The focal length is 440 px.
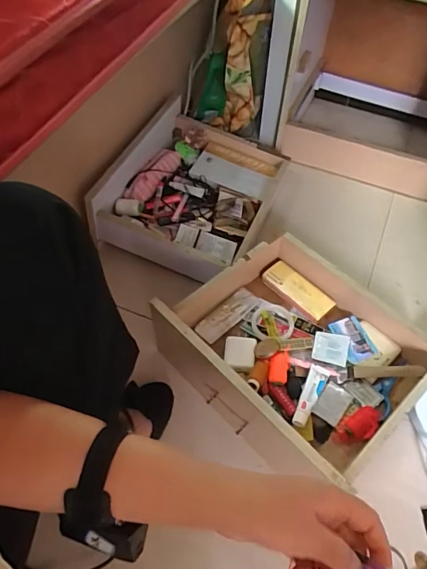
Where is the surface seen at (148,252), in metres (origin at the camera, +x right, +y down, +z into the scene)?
(-0.132, -0.065, 0.903)

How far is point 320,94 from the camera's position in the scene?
130.5 cm

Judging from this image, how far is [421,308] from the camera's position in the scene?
88.5 centimetres

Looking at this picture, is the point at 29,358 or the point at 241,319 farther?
the point at 241,319

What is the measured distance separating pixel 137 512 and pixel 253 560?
0.38m

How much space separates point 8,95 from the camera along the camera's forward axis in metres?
0.56

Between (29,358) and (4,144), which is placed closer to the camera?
(29,358)

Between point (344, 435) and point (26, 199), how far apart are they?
0.57 m

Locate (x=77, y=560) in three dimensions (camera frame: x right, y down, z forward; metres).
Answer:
(-0.185, 0.377, 0.607)

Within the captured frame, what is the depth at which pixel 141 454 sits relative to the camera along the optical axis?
1.129ft

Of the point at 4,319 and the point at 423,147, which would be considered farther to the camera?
the point at 423,147

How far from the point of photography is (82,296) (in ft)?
1.56

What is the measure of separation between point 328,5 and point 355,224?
1.522 ft

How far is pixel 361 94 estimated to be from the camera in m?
1.25

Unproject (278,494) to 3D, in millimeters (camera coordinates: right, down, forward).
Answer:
(47, 154, 320)

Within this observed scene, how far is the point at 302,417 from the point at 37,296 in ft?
1.41

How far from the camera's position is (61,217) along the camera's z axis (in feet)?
1.46

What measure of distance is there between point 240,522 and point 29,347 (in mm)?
296

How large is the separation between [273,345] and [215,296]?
0.14 meters

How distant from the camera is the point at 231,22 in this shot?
943 millimetres

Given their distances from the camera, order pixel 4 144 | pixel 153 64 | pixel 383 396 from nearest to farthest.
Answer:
pixel 4 144 < pixel 383 396 < pixel 153 64

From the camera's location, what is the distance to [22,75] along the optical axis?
1.867 feet

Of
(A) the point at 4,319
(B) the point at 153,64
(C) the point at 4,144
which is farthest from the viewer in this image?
(B) the point at 153,64
